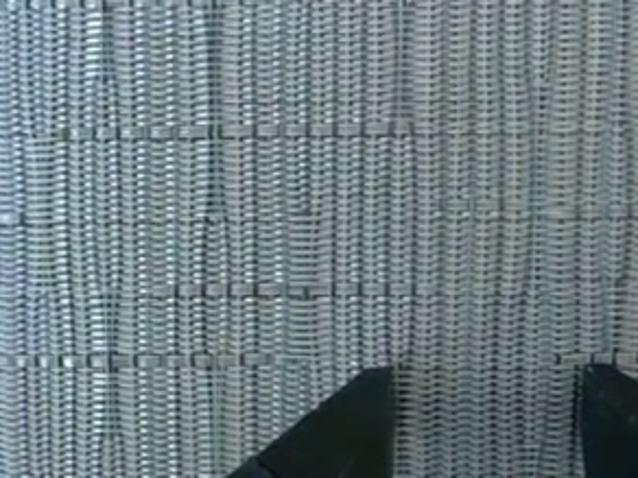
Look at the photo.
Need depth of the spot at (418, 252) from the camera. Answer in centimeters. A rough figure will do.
Approx. 11 centimeters.
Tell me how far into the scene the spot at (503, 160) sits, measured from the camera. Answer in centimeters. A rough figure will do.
Approx. 11 centimeters.
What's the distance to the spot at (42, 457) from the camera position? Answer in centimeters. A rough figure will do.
Approx. 12 centimeters.
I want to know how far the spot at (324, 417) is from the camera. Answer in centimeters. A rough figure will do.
Approx. 9 centimeters.
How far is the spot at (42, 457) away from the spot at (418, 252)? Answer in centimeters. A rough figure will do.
Approx. 7 centimeters.
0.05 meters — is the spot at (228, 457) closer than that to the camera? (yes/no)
No.
